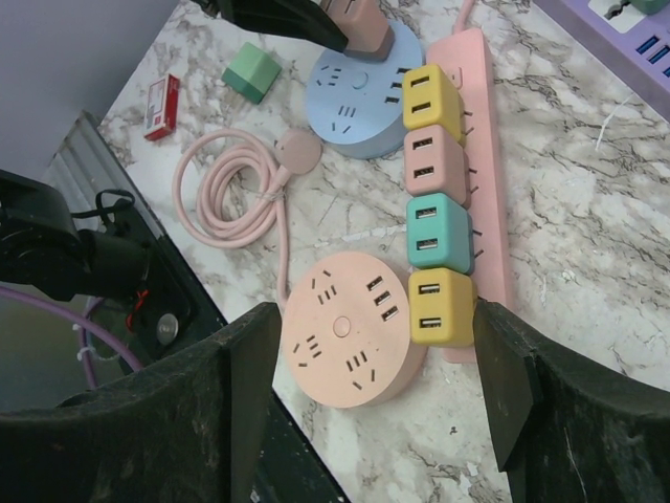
> After a horizontal flip of the picture, which one should I tell a viewer is the rightmost, the teal cube plug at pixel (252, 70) or the long pink power strip?
A. the long pink power strip
B. the teal cube plug
B. the teal cube plug
> Which image half, left or right, should the arm drop a lid in so it is on the other side from the long pink power strip?
A. right
B. left
B. left
> Could a small leftward step, from the camera's view, help line the gripper up with the teal cube plug?
A. yes
B. no
A. yes
